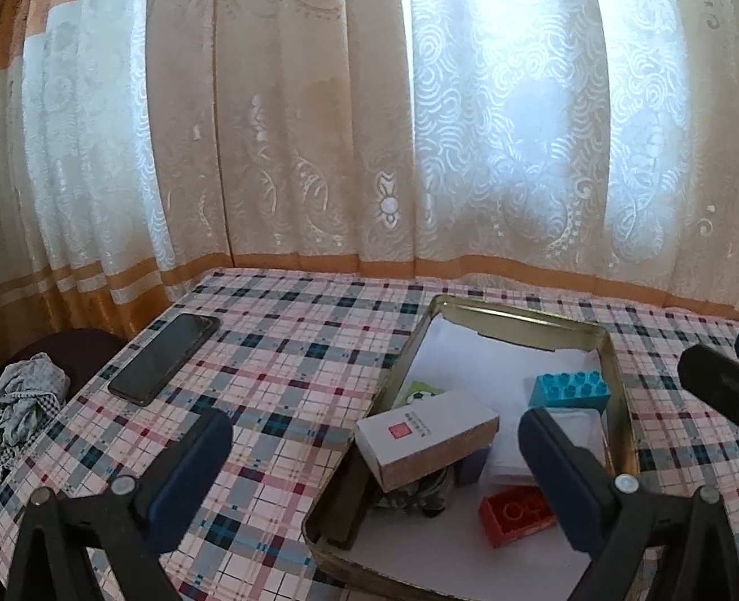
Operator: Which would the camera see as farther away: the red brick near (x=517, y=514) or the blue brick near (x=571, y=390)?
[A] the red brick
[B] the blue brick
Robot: B
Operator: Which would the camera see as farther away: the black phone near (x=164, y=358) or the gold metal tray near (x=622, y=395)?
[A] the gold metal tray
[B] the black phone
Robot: B
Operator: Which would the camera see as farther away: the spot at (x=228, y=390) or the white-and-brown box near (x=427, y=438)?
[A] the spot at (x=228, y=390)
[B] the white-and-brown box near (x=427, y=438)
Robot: A
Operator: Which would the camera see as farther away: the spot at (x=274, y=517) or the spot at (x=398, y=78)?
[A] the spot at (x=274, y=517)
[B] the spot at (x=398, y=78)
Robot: B
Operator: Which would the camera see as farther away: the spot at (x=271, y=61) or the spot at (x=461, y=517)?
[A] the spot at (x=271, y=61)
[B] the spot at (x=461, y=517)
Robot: A
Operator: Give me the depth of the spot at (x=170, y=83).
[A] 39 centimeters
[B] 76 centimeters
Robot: A
